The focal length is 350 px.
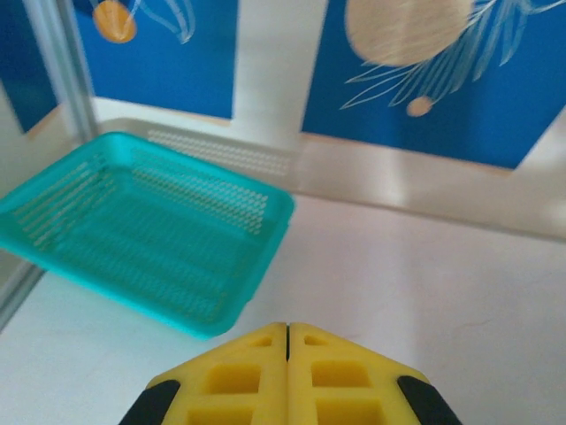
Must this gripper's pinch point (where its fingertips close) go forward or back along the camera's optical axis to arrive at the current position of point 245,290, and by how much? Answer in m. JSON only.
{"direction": "forward", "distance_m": 0.317}

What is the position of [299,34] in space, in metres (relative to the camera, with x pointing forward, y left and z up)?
(0.516, -0.024, 0.265)

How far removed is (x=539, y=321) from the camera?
57.1cm

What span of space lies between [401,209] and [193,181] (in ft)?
1.40

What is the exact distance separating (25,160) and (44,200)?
0.276 ft

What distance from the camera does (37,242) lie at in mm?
489

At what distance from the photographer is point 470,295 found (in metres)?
0.59

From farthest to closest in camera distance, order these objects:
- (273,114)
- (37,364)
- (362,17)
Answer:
(273,114), (362,17), (37,364)

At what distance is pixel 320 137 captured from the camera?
2.082 feet

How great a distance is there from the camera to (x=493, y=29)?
1.607 feet

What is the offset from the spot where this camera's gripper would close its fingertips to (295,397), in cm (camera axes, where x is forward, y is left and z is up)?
(-3.5, -0.1, 0.4)

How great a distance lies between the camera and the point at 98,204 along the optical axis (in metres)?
0.58

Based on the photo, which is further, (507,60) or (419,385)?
(507,60)

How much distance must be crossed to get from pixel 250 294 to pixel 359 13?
1.358 ft

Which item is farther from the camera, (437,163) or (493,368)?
(437,163)

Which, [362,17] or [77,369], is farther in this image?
[362,17]

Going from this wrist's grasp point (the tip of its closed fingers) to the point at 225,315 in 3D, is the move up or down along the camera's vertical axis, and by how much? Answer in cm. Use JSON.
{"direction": "down", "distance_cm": 8.1}

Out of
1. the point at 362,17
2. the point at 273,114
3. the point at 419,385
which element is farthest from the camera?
the point at 273,114

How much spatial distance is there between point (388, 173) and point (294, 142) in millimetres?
192

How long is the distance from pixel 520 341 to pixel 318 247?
1.140 feet

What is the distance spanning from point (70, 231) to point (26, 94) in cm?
21.0

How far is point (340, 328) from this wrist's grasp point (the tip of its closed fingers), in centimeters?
44.4

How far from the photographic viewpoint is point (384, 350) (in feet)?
1.64

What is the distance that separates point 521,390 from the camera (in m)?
0.48

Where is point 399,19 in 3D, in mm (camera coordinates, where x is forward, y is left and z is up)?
(491, -165, 274)

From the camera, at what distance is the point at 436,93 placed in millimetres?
561

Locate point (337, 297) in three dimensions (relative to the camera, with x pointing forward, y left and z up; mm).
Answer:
(545, -84, -133)
